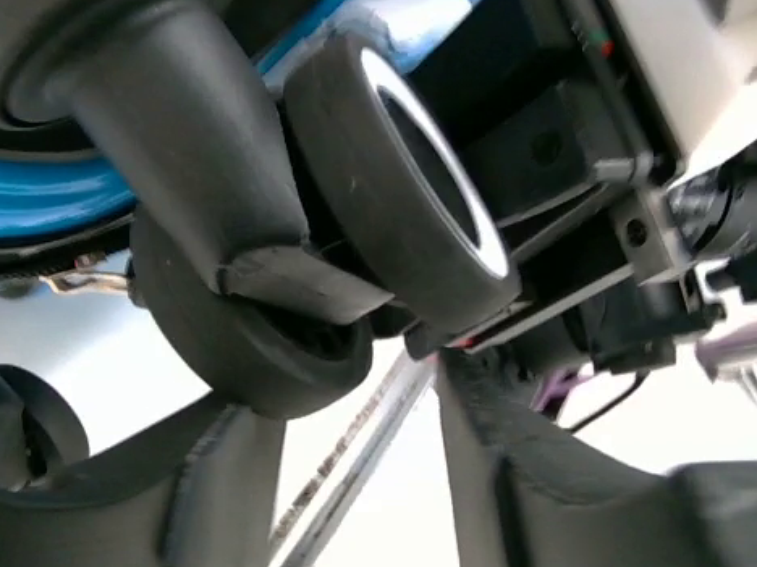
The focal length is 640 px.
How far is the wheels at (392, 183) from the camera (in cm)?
10.4
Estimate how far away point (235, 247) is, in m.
0.091
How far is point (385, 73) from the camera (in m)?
0.106
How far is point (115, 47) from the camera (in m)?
0.089
